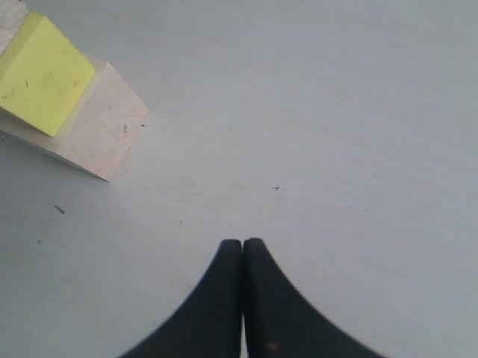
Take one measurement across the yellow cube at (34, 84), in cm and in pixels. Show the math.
Physical size ≈ 6.0 cm
Edges: (15, 115), (65, 37)
Apparent size = √((65 − 15)² + (115 − 37)²) = 93 px
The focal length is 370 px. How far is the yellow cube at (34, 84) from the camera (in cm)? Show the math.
Distance = focal length × physical size ÷ apparent size = 370 × 6.0 ÷ 93 = 23.9 cm
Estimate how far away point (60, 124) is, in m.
0.27
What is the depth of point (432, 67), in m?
0.32
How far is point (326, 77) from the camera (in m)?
0.33
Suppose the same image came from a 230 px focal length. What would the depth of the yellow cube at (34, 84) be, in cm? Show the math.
Distance = focal length × physical size ÷ apparent size = 230 × 6.0 ÷ 93 = 14.8 cm
